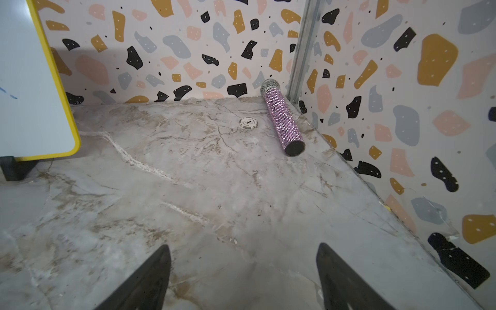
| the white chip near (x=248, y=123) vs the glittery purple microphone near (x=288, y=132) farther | the white chip |
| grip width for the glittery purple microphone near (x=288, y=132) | 1.4 inches |
